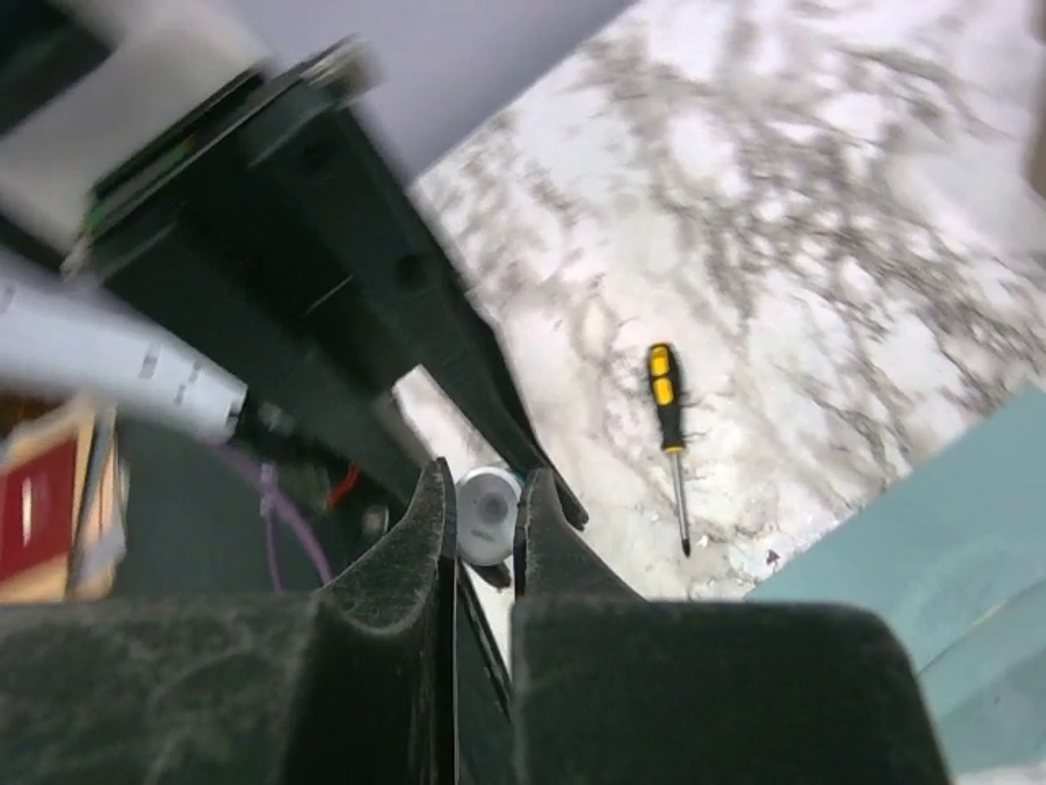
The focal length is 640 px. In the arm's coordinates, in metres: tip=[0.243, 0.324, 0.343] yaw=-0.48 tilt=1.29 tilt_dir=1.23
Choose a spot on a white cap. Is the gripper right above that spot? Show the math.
White cap: pixel (492, 483)
Spot straight below the gripper: (747, 593)
Error right in the image: about 0.001 m
Error up in the image: about -0.002 m
Image right, in the arm's axes = (cos(yaw), sin(yaw)) = (cos(-0.48), sin(-0.48)) = (0.887, -0.462)
Image up, in the arm's axes = (-sin(yaw), cos(yaw)) = (0.462, 0.887)
Move = error right * image right + error up * image up = 0.001 * (0.887, -0.462) + (-0.002) * (0.462, 0.887) = (0.000, -0.002) m
Goal = tip + move = (0.243, 0.324) + (0.000, -0.002) = (0.243, 0.322) m
Distance to move = sqrt(0.000^2 + (-0.002)^2) = 0.002 m
Lined up (within 0.02 m)? 0.002 < 0.02, so yes
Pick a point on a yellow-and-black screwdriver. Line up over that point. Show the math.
Yellow-and-black screwdriver: pixel (662, 367)
Spot straight below the gripper: (747, 593)
Error right in the image: about -0.034 m
Error up in the image: about 0.161 m
Image right, in the arm's axes = (cos(yaw), sin(yaw)) = (cos(-0.48), sin(-0.48)) = (0.887, -0.462)
Image up, in the arm's axes = (-sin(yaw), cos(yaw)) = (0.462, 0.887)
Move = error right * image right + error up * image up = -0.034 * (0.887, -0.462) + 0.161 * (0.462, 0.887) = (0.044, 0.159) m
Goal = tip + move = (0.243, 0.324) + (0.044, 0.159) = (0.287, 0.483) m
Distance to move = sqrt(0.044^2 + 0.159^2) = 0.165 m
Lined up before the move (within 0.02 m)? 0.165 >= 0.02, so no
